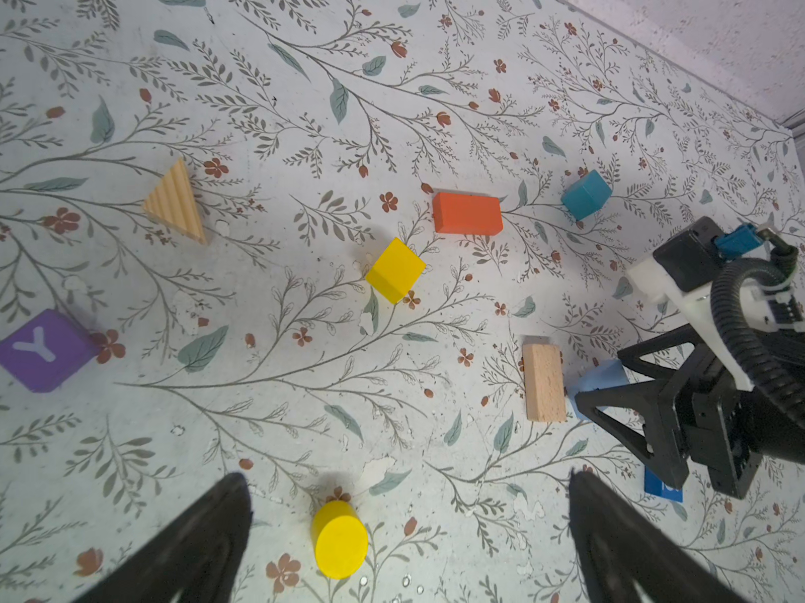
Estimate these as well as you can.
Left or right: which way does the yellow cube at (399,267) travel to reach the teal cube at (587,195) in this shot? right
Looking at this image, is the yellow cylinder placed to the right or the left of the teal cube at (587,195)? left
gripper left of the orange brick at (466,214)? yes
